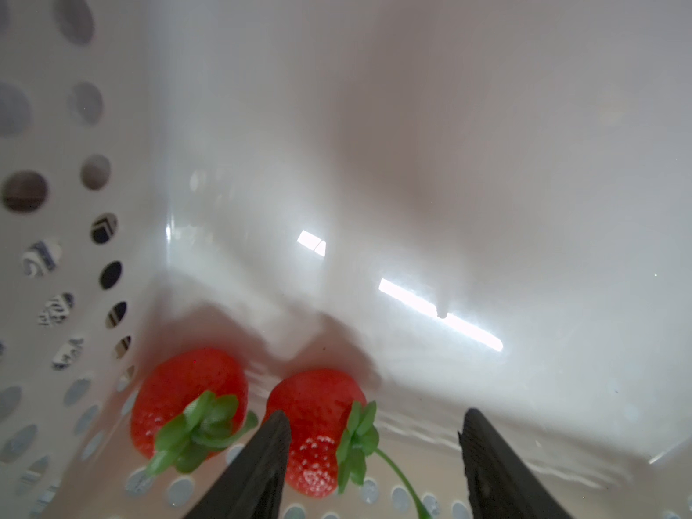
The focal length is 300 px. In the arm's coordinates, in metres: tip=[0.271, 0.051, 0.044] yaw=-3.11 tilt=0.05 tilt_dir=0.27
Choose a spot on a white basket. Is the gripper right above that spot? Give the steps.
White basket: pixel (549, 161)
Where the gripper would land: (382, 353)
Gap right in the image ≈ 0.047 m
Gap up in the image ≈ 0.073 m
Image right, in the arm's axes = (cos(yaw), sin(yaw)) = (cos(-3.11), sin(-3.11)) = (-1.000, -0.032)
Image up, in the arm's axes = (-sin(yaw), cos(yaw)) = (0.032, -1.000)
Move = gap right × image right + gap up × image up = 0.047 × (-1.000, -0.032) + 0.073 × (0.032, -1.000) = (-0.045, -0.075) m
Goal = tip + move = (0.271, 0.051) + (-0.045, -0.075) = (0.226, -0.024) m
Length of the move = √((-0.045)² + (-0.075)²) = 0.087 m
Lined up (within 0.02 m)? 0.087 ≥ 0.02, so no
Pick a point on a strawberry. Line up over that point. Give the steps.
Strawberry: pixel (320, 398)
Where the gripper would land: (382, 353)
Gap right in the image ≈ -0.022 m
Gap up in the image ≈ -0.006 m
Image right, in the arm's axes = (cos(yaw), sin(yaw)) = (cos(-3.11), sin(-3.11)) = (-1.000, -0.032)
Image up, in the arm's axes = (-sin(yaw), cos(yaw)) = (0.032, -1.000)
Move = gap right × image right + gap up × image up = -0.022 × (-1.000, -0.032) + (-0.006) × (0.032, -1.000) = (0.022, 0.007) m
Goal = tip + move = (0.271, 0.051) + (0.022, 0.007) = (0.293, 0.058) m
Length of the move = √(0.022² + 0.007²) = 0.023 m
Lined up before the move (within 0.02 m)? 0.023 ≥ 0.02, so no
